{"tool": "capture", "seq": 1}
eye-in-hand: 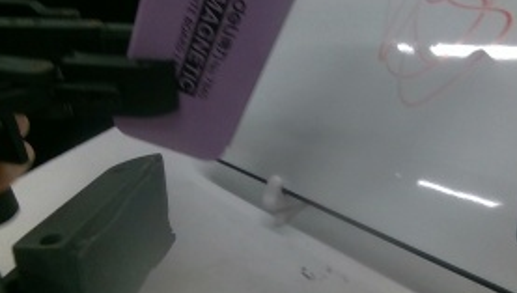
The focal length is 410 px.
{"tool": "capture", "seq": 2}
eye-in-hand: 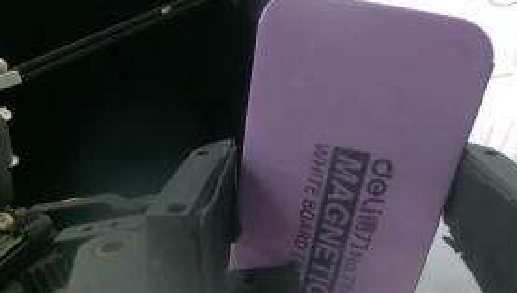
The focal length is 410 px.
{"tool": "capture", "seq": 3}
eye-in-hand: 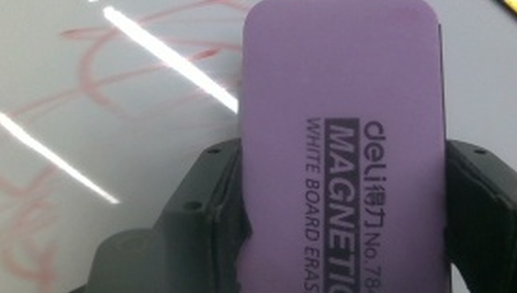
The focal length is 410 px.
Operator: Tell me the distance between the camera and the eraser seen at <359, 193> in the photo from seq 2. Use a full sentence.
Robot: The distance from the camera to the eraser seen at <359, 193> in the photo from seq 2 is 3.4 inches.
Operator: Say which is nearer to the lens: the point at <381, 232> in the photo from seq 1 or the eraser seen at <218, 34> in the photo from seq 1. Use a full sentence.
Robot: Looking at the point at <381, 232> in the photo from seq 1 and the eraser seen at <218, 34> in the photo from seq 1, the camera sits closer to the eraser seen at <218, 34> in the photo from seq 1.
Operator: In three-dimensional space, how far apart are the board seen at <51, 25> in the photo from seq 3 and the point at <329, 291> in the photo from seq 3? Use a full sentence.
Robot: The segment joining the board seen at <51, 25> in the photo from seq 3 and the point at <329, 291> in the photo from seq 3 has a length of 4.3 inches.
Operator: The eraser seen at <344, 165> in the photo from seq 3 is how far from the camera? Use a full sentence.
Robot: Along the camera's viewing axis, the eraser seen at <344, 165> in the photo from seq 3 is 3.4 inches out.
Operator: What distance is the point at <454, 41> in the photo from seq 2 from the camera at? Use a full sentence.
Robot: The distance between the lens and the point at <454, 41> in the photo from seq 2 is 3.0 inches.
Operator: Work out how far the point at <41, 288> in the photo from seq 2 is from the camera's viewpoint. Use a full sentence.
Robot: The estimated depth of the point at <41, 288> in the photo from seq 2 from the camera is 5.9 inches.
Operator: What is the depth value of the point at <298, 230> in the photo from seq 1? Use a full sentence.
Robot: The point at <298, 230> in the photo from seq 1 has a depth from the camera of 10.9 inches.
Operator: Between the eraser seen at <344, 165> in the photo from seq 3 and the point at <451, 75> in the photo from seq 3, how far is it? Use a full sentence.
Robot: Between the point at <451, 75> in the photo from seq 3 and the eraser seen at <344, 165> in the photo from seq 3, the distance is 2.8 inches.
